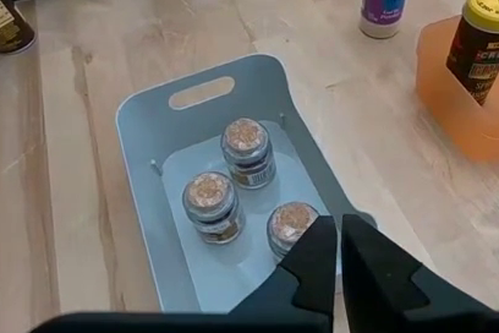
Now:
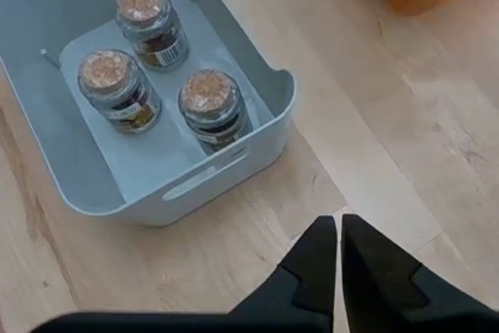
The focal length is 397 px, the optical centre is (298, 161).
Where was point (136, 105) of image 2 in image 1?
[226, 223]
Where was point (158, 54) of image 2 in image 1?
[250, 176]
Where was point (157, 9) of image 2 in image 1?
[257, 141]
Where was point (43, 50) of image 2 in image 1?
[153, 161]
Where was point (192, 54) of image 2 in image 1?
[278, 178]
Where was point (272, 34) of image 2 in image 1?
[349, 166]
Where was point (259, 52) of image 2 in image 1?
[343, 190]
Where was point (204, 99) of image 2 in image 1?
[292, 230]
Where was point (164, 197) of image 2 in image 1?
hidden
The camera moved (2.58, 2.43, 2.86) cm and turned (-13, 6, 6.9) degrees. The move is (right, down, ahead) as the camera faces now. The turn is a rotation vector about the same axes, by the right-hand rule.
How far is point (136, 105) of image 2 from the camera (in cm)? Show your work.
Same point in image 1: (226, 223)
Lens distortion: small
With the camera's turn undone = (226, 223) rotated by (13, -6, -6.9) degrees = (186, 144)
Shift in x = 186 - 136 = 50 px
Pixels from centre = 186 - 298 = -112 px
Depth = (focal length * move right - pixels from centre * move ahead) / shift = (397 * 2.58 - (-112) * 2.86) / 50 = (1024.26 - (-320.32)) / 50 = 1344.58 / 50 = 26.9 cm
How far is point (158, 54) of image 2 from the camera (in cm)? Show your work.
Same point in image 1: (250, 176)
Lens distortion: small
With the camera's turn undone = (250, 176) rotated by (13, -6, -6.9) degrees = (203, 93)
Shift in x = 203 - 158 = 45 px
Pixels from centre = 203 - 298 = -95 px
Depth = (focal length * move right - pixels from centre * move ahead) / shift = (397 * 2.58 - (-95) * 2.86) / 45 = (1024.26 - (-271.7)) / 45 = 1295.96 / 45 = 28.8 cm
